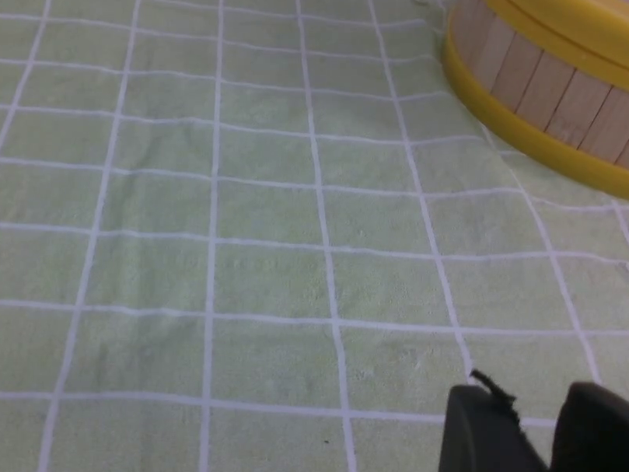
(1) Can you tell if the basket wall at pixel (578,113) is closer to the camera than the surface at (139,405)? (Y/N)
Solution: N.
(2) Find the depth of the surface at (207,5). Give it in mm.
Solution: 421 mm.
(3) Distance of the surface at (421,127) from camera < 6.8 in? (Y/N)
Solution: N.
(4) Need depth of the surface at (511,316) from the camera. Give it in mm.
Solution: 284 mm.
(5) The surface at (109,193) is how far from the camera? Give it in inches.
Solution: 11.5 in.
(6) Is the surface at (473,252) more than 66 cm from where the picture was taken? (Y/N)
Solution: N.
